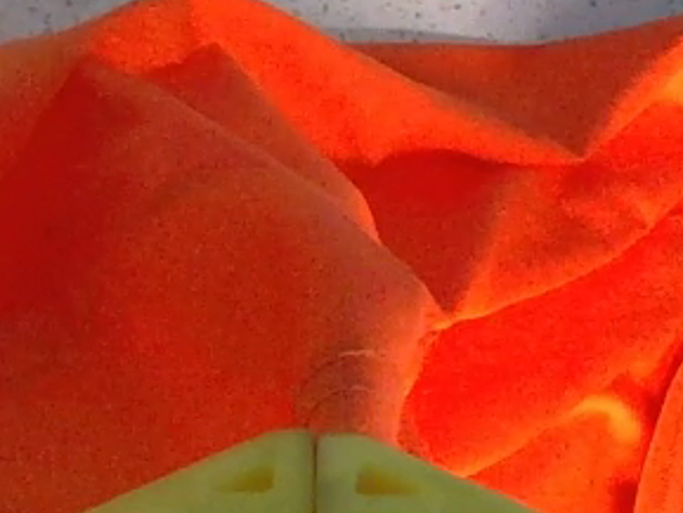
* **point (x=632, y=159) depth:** 0.377 metres
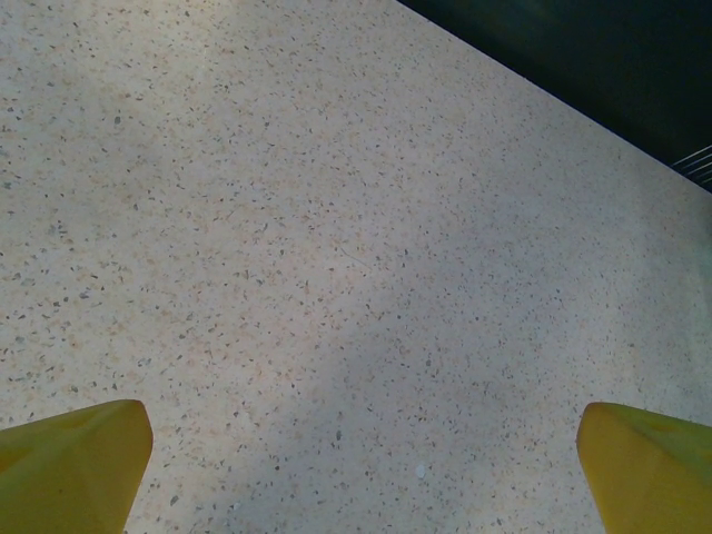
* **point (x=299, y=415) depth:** 0.255 metres
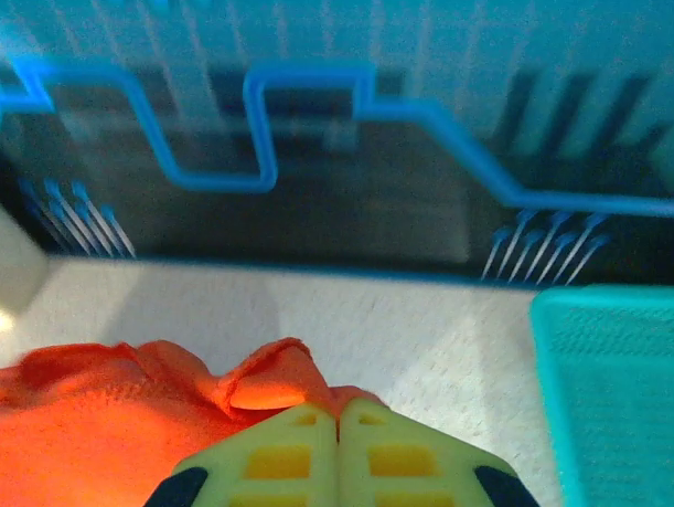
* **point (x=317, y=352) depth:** 0.527 metres
